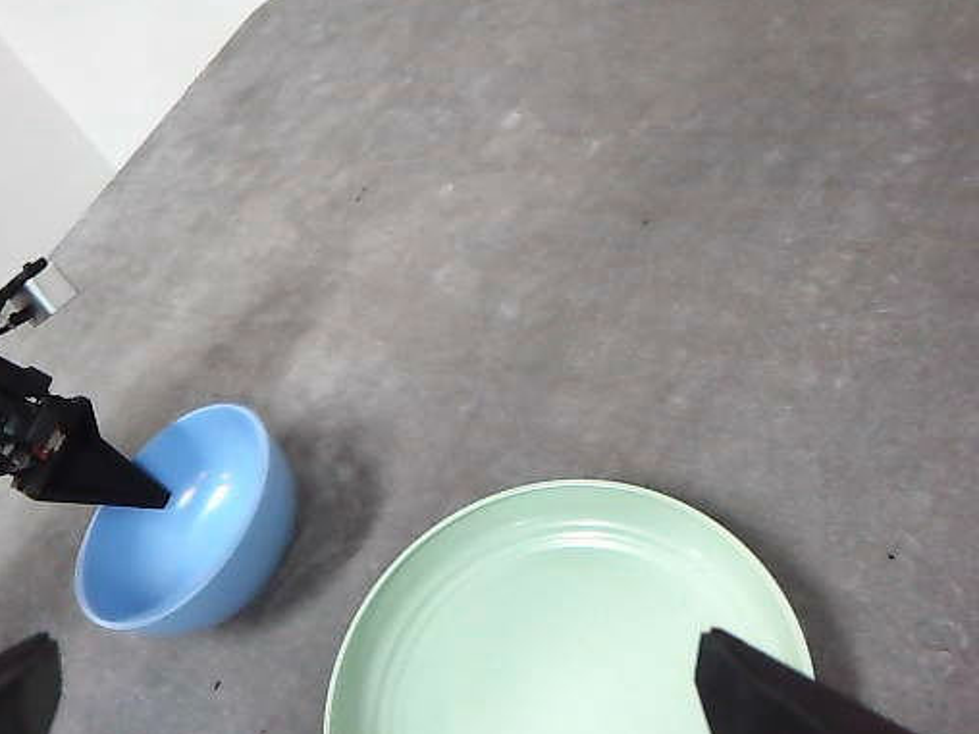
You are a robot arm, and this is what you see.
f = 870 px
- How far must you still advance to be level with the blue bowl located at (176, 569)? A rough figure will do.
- approximately 34 centimetres
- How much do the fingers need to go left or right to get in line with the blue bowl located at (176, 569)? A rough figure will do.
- 12 centimetres to the left
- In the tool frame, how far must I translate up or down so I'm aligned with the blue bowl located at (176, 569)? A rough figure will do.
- 17 centimetres down
